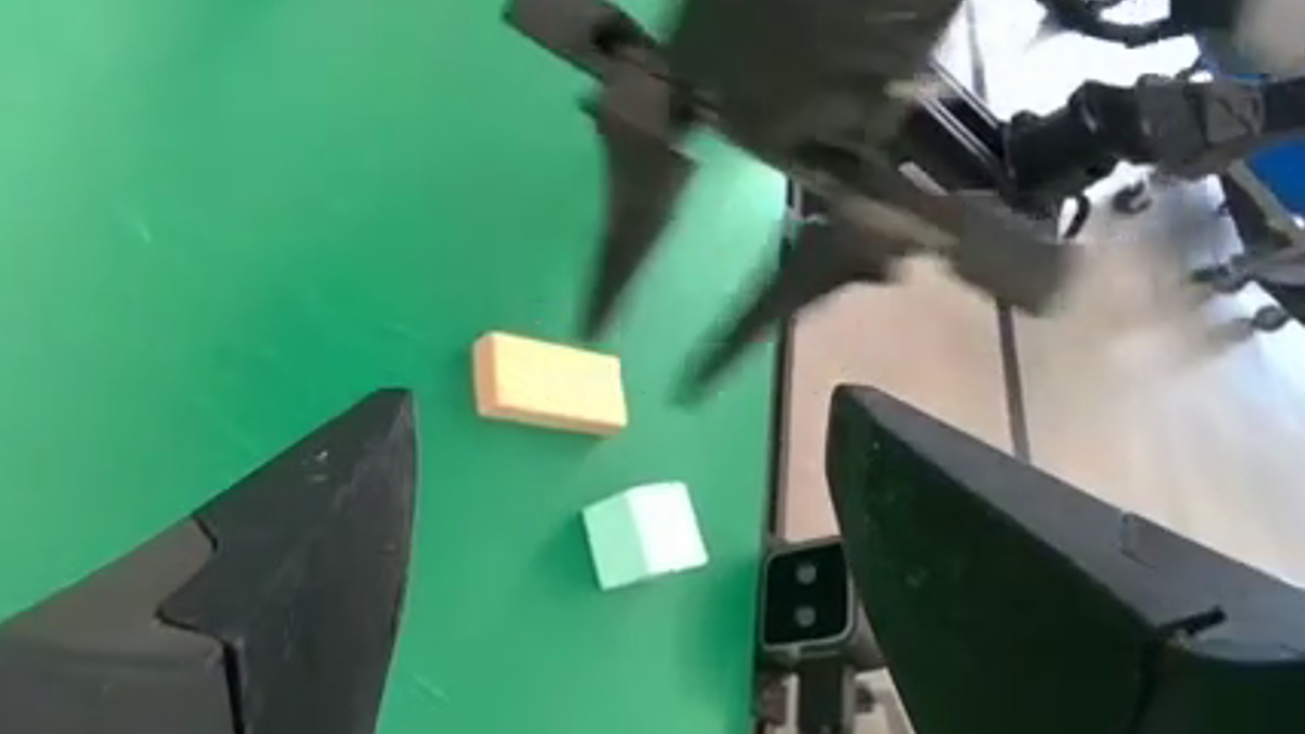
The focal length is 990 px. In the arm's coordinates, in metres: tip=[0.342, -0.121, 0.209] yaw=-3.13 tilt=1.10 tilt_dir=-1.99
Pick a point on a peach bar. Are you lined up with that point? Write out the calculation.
Peach bar: at (551, 380)
Going straight down, the gripper lands at: (52, 709)
Error right in the picture ~ 0.141 m
Error up in the picture ~ 0.126 m
Picture right, in the arm's axes = (cos(yaw), sin(yaw)) = (cos(-3.13), sin(-3.13)) = (-1.000, -0.012)
Picture up, in the arm's axes = (-sin(yaw), cos(yaw)) = (0.012, -1.000)
Move = error right * picture right + error up * picture up = 0.141 * (-1.000, -0.012) + 0.126 * (0.012, -1.000) = (-0.139, -0.128) m
Target = tip + move = (0.342, -0.121) + (-0.139, -0.128) = (0.203, -0.249) m
Distance to move = sqrt((-0.139)**2 + (-0.128)**2) = 0.189 m
Lined up (within 0.02 m)? 0.189 >= 0.02, so no
